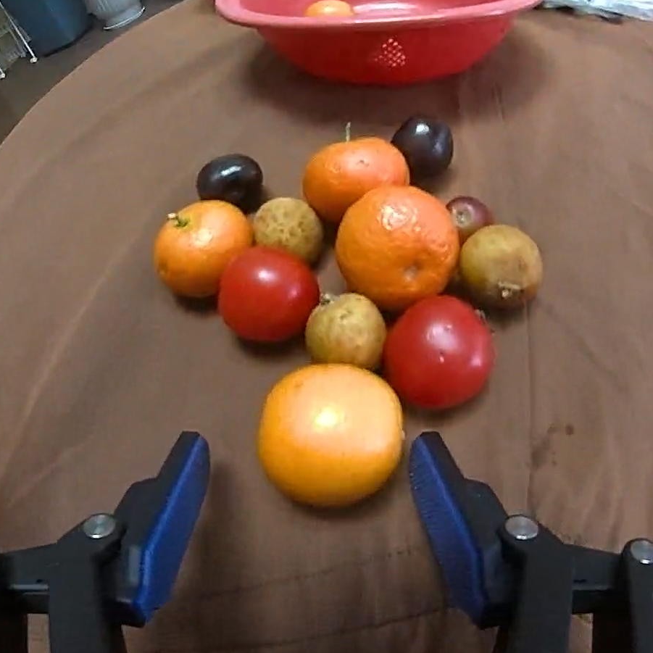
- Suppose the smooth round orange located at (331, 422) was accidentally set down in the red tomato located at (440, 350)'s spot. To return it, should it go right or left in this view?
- Left.
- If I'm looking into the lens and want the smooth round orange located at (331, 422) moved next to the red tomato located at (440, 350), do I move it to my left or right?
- Left.
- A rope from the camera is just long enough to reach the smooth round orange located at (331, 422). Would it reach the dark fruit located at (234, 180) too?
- No.
